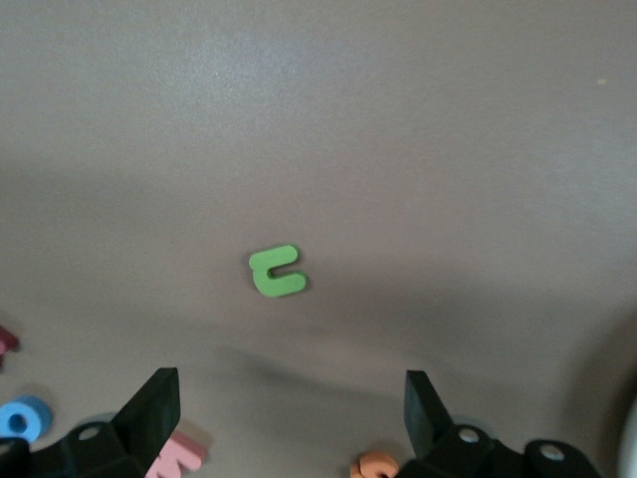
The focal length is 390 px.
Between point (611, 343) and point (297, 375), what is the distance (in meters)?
0.163

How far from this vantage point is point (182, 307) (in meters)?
0.203

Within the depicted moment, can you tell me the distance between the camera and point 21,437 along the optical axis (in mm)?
204

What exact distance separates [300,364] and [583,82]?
197 mm

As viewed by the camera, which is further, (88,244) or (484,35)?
(88,244)

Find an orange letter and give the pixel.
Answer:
(374, 464)

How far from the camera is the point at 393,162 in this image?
189 mm

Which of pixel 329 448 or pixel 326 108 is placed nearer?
pixel 326 108

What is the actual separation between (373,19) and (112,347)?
0.704ft

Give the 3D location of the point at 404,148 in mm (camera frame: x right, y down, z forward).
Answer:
(41, -45, 188)

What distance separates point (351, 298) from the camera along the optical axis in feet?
0.652

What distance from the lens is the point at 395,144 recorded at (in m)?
0.188

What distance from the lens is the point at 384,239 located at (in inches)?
7.64

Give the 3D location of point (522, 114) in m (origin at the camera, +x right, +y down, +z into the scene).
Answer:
(0.097, -0.061, 0.184)

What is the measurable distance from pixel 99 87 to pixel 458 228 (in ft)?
0.631

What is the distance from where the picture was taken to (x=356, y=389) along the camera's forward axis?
0.205 metres

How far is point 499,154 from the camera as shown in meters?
0.187
